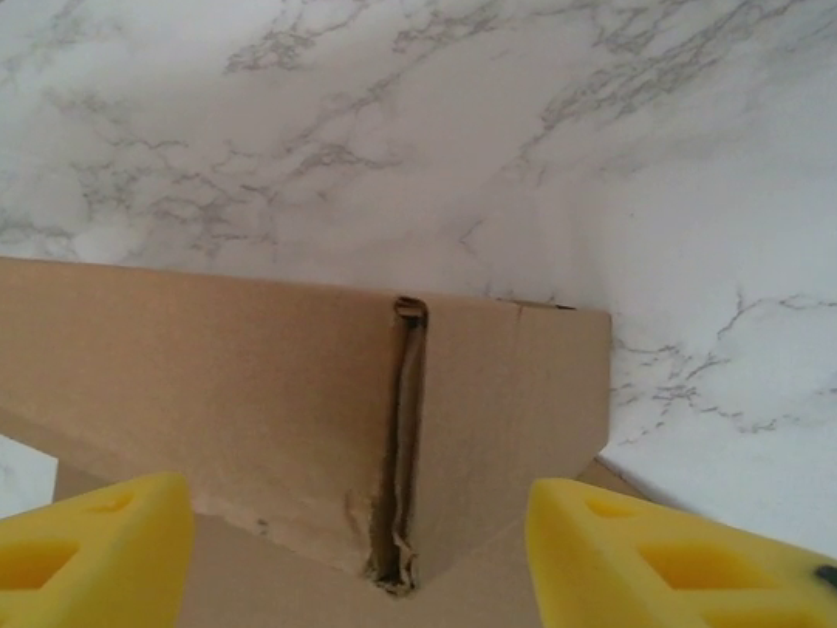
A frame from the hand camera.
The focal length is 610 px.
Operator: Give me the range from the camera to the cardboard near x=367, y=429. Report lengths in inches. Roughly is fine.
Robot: 4 inches.
